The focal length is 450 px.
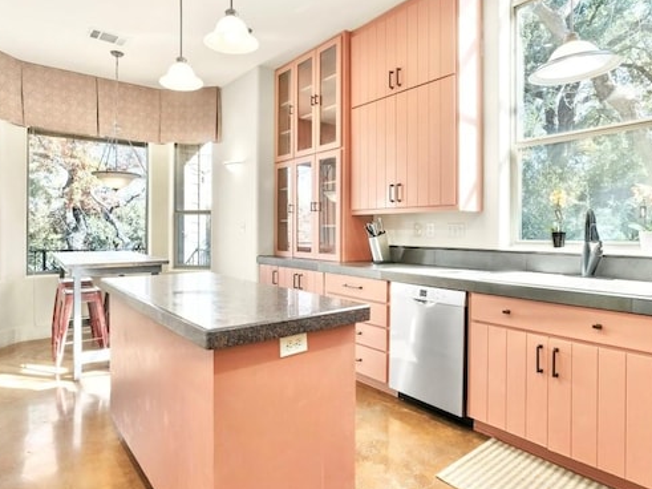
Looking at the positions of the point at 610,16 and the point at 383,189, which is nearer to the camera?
the point at 610,16

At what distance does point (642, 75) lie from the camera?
2466mm

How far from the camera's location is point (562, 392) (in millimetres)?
2069

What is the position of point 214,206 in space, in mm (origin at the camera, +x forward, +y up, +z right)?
(5377, 444, -1316)

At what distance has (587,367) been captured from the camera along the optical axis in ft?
6.48

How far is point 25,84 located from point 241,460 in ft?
14.9

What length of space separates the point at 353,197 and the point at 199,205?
8.63ft

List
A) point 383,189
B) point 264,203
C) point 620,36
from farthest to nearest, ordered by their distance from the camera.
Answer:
1. point 264,203
2. point 383,189
3. point 620,36

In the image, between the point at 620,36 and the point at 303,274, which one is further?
the point at 303,274

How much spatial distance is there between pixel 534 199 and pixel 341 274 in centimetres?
144

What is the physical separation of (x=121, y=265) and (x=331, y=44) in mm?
2520

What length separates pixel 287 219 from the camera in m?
4.47

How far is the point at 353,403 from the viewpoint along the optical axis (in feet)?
5.66

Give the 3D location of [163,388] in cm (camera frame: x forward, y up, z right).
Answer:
(176, -56, -63)

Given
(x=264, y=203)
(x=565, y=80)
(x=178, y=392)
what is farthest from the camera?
(x=264, y=203)

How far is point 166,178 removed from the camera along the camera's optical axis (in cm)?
568

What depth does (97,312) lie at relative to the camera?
4167 mm

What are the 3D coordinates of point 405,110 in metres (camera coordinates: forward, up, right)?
(3.26, 0.97, 0.58)

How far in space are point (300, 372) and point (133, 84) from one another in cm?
465

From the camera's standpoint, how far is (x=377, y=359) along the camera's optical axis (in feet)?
10.3

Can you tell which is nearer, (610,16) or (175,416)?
(175,416)

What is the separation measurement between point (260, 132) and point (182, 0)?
1463mm

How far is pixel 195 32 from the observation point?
3.83 metres
